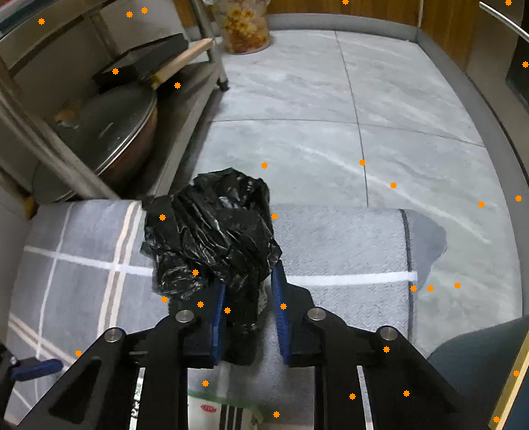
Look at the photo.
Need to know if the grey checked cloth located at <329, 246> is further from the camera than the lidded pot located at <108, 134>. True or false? false
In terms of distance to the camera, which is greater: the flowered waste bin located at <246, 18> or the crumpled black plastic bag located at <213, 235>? the flowered waste bin
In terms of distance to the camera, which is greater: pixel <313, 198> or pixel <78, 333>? pixel <313, 198>
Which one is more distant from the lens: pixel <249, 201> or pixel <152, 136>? pixel <152, 136>
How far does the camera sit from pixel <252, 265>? roughly 0.112 meters
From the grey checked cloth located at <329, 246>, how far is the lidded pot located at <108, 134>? roughly 0.363 meters
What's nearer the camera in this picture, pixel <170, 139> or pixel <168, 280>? pixel <168, 280>
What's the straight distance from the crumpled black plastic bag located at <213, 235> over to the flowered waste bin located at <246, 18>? roughly 0.942 meters
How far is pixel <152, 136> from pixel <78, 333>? roughly 0.345 meters
